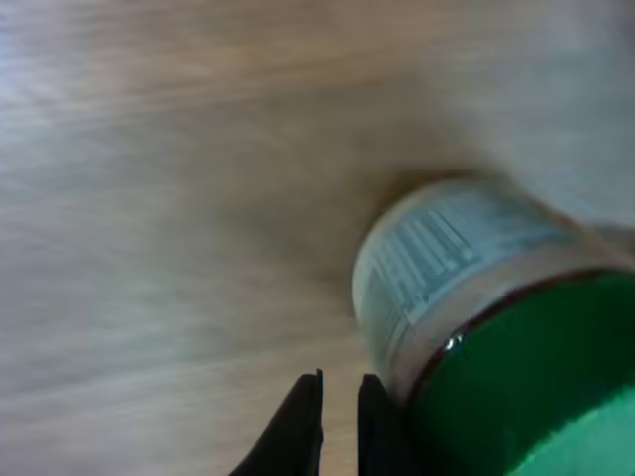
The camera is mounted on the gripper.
depth of the jar located at x=543, y=329	7 cm
est. distance the jar located at x=543, y=329 to pixel x=90, y=417	15 cm
pixel x=48, y=226 depth value	12 cm
depth reading for pixel x=90, y=417	15 cm
